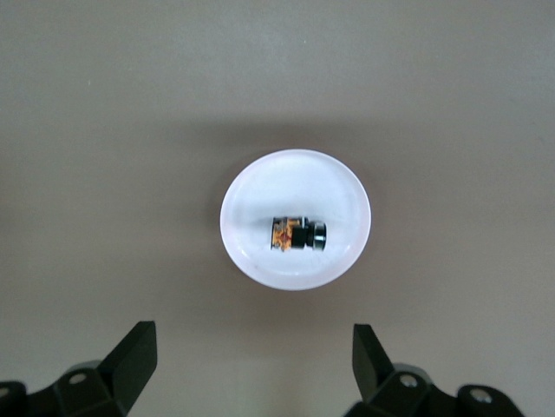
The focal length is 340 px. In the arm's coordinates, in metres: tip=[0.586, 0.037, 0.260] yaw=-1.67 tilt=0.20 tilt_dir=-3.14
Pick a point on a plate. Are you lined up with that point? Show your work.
Plate: pixel (286, 178)
Where the gripper would land: (263, 191)
Gap right in the picture ~ 0.029 m
Gap up in the picture ~ 0.015 m
Picture right, in the arm's axes = (cos(yaw), sin(yaw)) = (cos(-1.67), sin(-1.67)) = (-0.099, -0.995)
Picture up, in the arm's axes = (-sin(yaw), cos(yaw)) = (0.995, -0.099)
Move = gap right * picture right + gap up * picture up = 0.029 * (-0.099, -0.995) + 0.015 * (0.995, -0.099) = (0.012, -0.030) m
New position = tip + move = (0.586, 0.037) + (0.012, -0.030) = (0.598, 0.007) m
Distance to move = sqrt(0.012**2 + (-0.030)**2) = 0.032 m
Lined up (within 0.02 m)? 0.032 >= 0.02, so no
